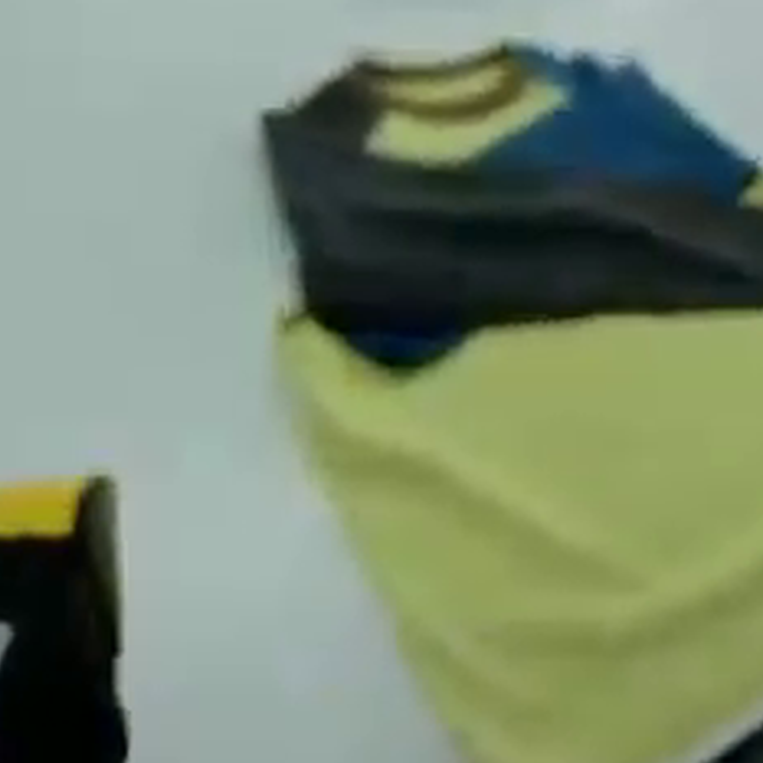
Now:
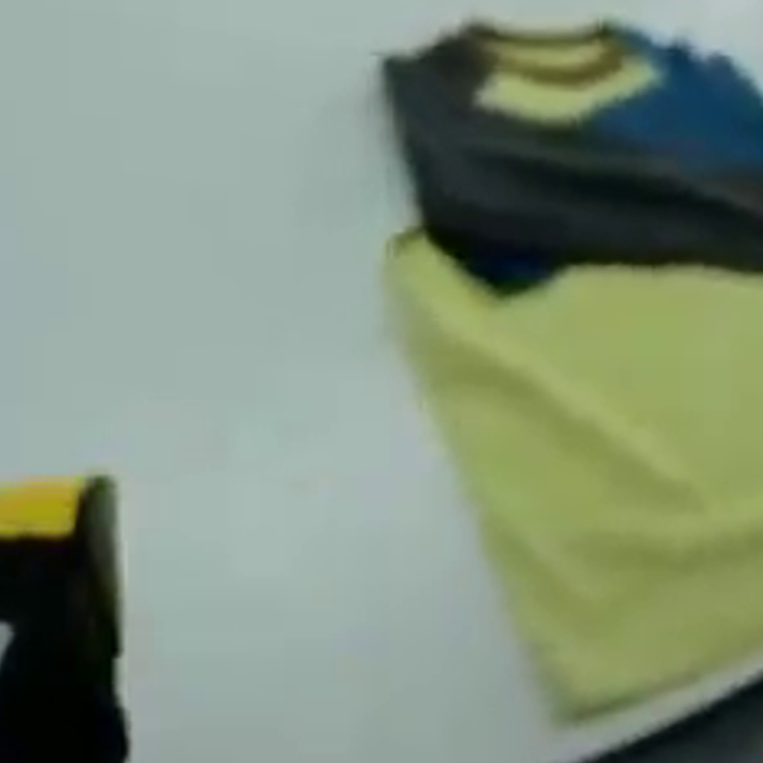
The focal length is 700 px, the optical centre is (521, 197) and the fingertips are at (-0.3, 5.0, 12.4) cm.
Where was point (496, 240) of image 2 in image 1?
[390, 308]
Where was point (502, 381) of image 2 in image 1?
[403, 470]
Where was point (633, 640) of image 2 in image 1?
[572, 738]
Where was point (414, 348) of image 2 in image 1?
[308, 440]
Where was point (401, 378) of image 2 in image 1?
[298, 471]
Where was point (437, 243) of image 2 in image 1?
[323, 325]
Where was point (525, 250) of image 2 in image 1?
[424, 317]
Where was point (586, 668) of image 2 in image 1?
out of view
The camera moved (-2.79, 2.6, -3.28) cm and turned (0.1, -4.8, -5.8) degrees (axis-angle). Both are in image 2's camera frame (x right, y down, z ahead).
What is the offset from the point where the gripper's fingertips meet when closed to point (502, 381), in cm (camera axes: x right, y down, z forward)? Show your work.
Same point in image 1: (403, 470)
Lens distortion: too large to triangulate
Depth ≈ 30.5 cm
Right of the camera ≈ -0.9 cm
Down from the camera ≈ 8.2 cm
From the fingertips = (right, down, depth) - fingertips = (-0.9, 8.2, 30.5) - (-0.3, 5.0, 12.4) = (-0.6, 3.2, 18.1) cm
Would the fingertips close on that exact spot? no
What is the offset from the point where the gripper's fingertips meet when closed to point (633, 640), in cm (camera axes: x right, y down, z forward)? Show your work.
Same point in image 1: (572, 738)
Lens distortion: too large to triangulate
Depth ≈ 23.0 cm
Right of the camera ≈ 4.4 cm
Down from the camera ≈ 17.2 cm
From the fingertips = (right, down, depth) - fingertips = (4.4, 17.2, 23.0) - (-0.3, 5.0, 12.4) = (4.7, 12.2, 10.6) cm
Would the fingertips close on that exact spot? no
